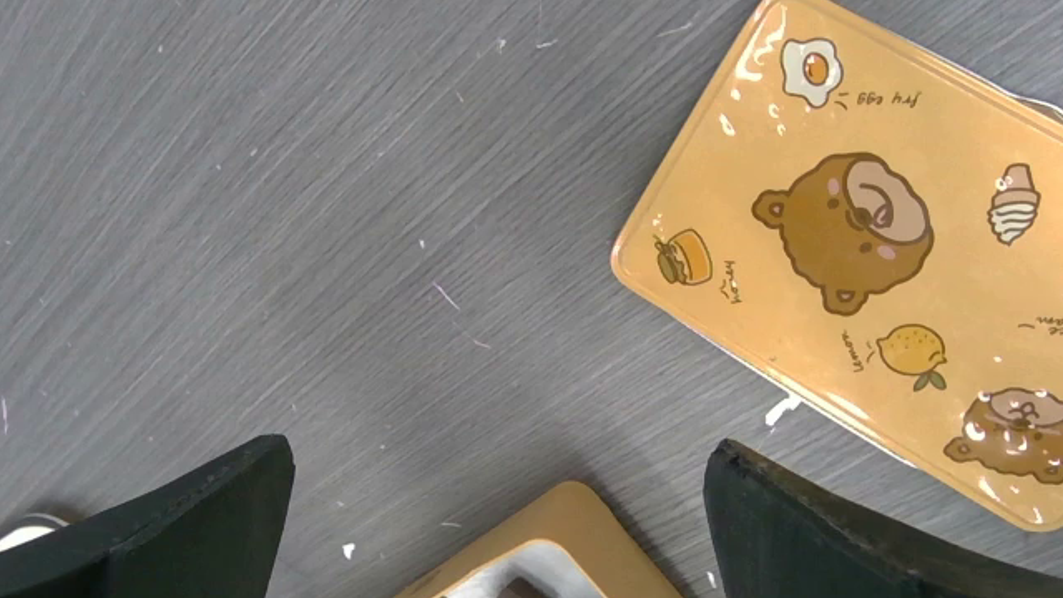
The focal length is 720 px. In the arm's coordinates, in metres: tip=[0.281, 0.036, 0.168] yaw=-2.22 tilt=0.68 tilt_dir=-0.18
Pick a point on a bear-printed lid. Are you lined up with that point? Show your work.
Bear-printed lid: at (894, 231)
Where the gripper would land if it went straight down: (630, 308)
Offset right in the image ≈ 0.091 m
Offset up in the image ≈ 0.036 m
Image right, in the arm's axes = (cos(yaw), sin(yaw)) = (cos(-2.22), sin(-2.22)) = (-0.605, -0.797)
Image up, in the arm's axes = (-sin(yaw), cos(yaw)) = (0.797, -0.605)
Move = offset right * image right + offset up * image up = 0.091 * (-0.605, -0.797) + 0.036 * (0.797, -0.605) = (-0.026, -0.094) m
Target = tip + move = (0.281, 0.036) + (-0.026, -0.094) = (0.255, -0.058) m
Distance to move = sqrt((-0.026)^2 + (-0.094)^2) = 0.098 m
Lined up (within 0.02 m)? 0.098 >= 0.02, so no
